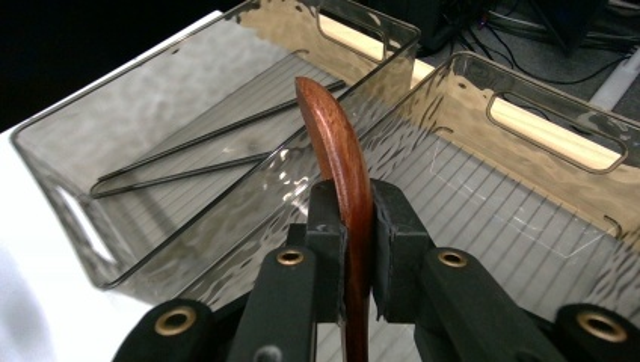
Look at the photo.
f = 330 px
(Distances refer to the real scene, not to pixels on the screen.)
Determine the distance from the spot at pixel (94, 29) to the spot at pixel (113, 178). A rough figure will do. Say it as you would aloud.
two hundred twenty millimetres

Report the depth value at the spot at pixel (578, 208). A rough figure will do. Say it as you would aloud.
two hundred thirty millimetres

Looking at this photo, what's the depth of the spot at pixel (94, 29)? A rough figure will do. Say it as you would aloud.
three hundred eighty-four millimetres

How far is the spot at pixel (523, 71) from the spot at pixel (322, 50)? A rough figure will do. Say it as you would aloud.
one thousand two hundred eighty-five millimetres

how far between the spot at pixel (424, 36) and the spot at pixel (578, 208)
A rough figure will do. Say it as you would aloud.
one thousand one hundred ninety-one millimetres

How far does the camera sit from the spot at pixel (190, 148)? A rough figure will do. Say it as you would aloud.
three hundred one millimetres

